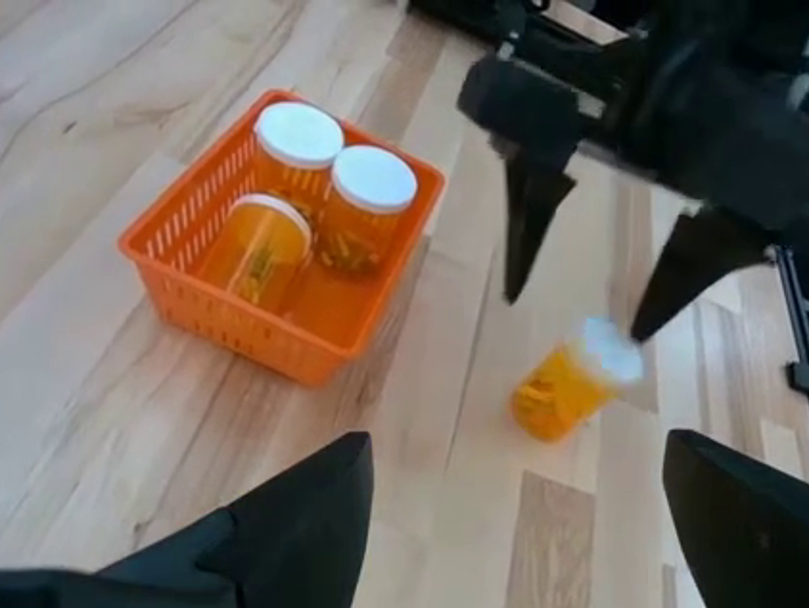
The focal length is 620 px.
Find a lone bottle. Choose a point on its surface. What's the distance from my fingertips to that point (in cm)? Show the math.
Where the fingertips would meet: at (525, 459), depth ~ 11.0 cm
Lone bottle: at (574, 384), depth ~ 32.2 cm
Forward = object depth - fingertip depth = 32.2 - 11.0 = 21.2 cm
Right of the fingertips ~ 4.5 cm
Down from the fingertips ~ -0.2 cm
Total distance = sqrt(forward**2 + right**2 + down**2) = sqrt(21.2**2 + 4.5**2 + (-0.2)**2) = 21.7 cm
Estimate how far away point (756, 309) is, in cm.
52.9
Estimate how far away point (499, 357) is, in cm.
38.5
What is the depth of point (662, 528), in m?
0.361
